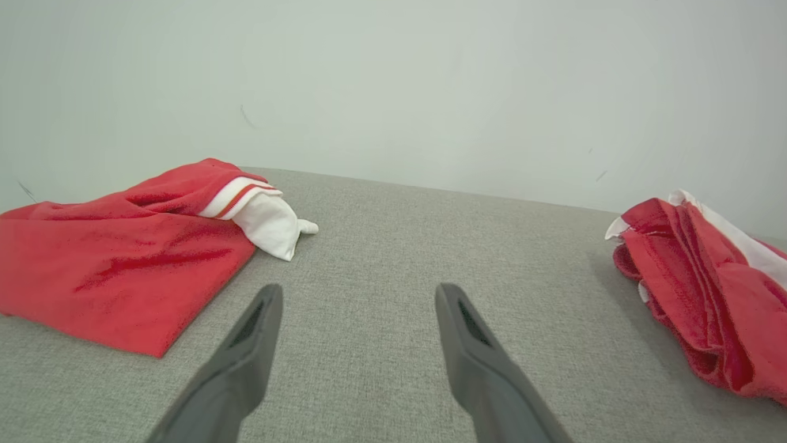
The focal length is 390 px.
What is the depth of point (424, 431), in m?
0.183
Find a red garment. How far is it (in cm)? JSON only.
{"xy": [118, 253], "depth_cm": 22.0}
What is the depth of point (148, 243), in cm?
22.4
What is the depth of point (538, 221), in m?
0.380
